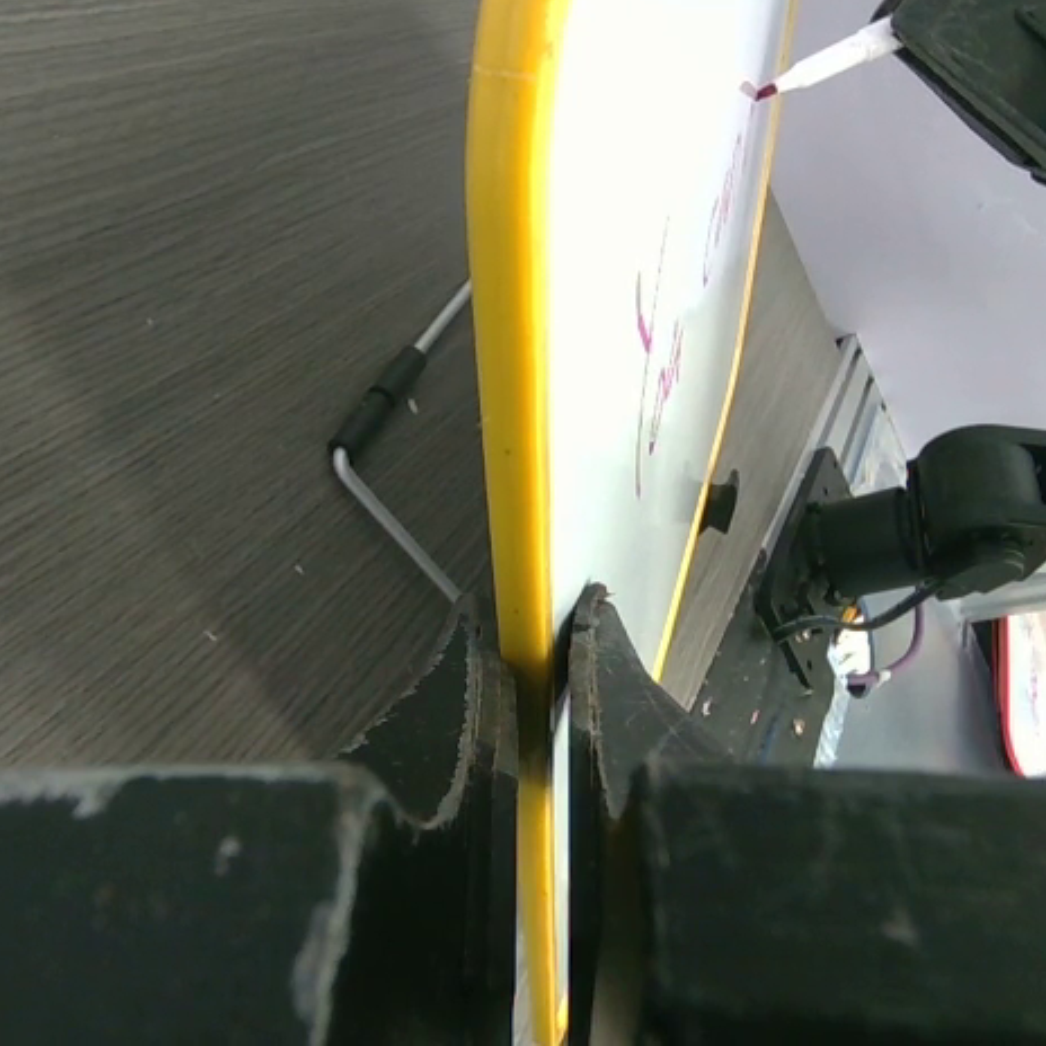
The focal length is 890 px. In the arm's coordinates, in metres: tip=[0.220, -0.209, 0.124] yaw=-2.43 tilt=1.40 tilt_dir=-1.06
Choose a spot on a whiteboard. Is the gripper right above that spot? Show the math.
Whiteboard: at (661, 131)
Where the gripper would land: (183, 711)
Error right in the image: about -0.022 m (as if seen from straight overhead; perspective puts the point's pixel right of the landing spot)
Error up in the image: about 0.063 m
Image right, in the arm's axes = (cos(yaw), sin(yaw)) = (cos(-2.43), sin(-2.43)) = (-0.757, -0.653)
Image up, in the arm's axes = (-sin(yaw), cos(yaw)) = (0.653, -0.757)
Move = error right * image right + error up * image up = -0.022 * (-0.757, -0.653) + 0.063 * (0.653, -0.757) = (0.058, -0.033) m
New position = tip + move = (0.220, -0.209) + (0.058, -0.033) = (0.278, -0.242) m
Distance to move = sqrt(0.058^2 + (-0.033)^2) = 0.067 m
Lined up (within 0.02 m)? 0.067 >= 0.02, so no
